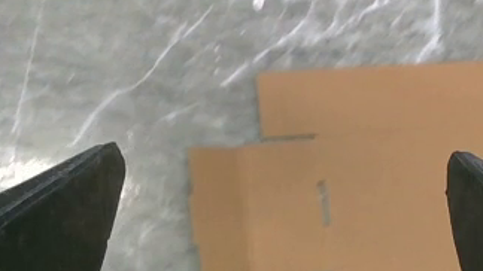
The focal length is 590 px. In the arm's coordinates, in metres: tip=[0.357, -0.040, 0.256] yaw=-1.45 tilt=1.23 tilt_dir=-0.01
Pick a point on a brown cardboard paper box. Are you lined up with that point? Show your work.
Brown cardboard paper box: pixel (345, 203)
Spot straight below the gripper: (162, 234)
Error right in the image: about 0.122 m
Error up in the image: about 0.025 m
Image right, in the arm's axes = (cos(yaw), sin(yaw)) = (cos(-1.45), sin(-1.45)) = (0.121, -0.993)
Image up, in the arm's axes = (-sin(yaw), cos(yaw)) = (0.993, 0.121)
Move = error right * image right + error up * image up = 0.122 * (0.121, -0.993) + 0.025 * (0.993, 0.121) = (0.040, -0.118) m
New position = tip + move = (0.357, -0.040) + (0.040, -0.118) = (0.397, -0.158) m
Length of the move = sqrt(0.040^2 + (-0.118)^2) = 0.125 m
Lined up (within 0.02 m)? 0.125 >= 0.02, so no
